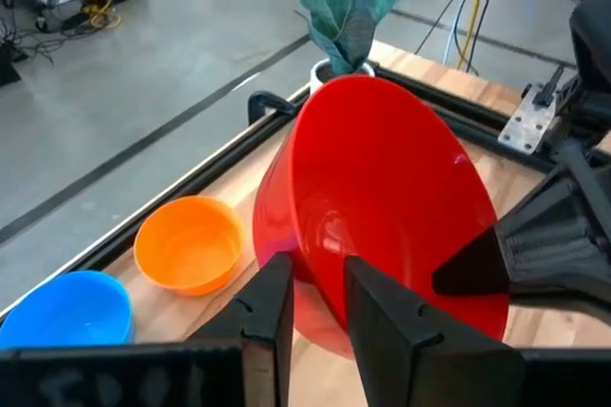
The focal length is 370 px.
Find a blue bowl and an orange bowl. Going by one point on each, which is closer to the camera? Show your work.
Blue bowl: pixel (76, 312), depth ~ 37.5 cm
Orange bowl: pixel (189, 237), depth ~ 44.4 cm
Compare the depths: 37.5 < 44.4
Closer: blue bowl
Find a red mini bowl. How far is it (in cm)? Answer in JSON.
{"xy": [372, 193], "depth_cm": 18.6}
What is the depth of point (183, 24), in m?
2.698
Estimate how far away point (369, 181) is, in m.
0.183
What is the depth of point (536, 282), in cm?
13.8
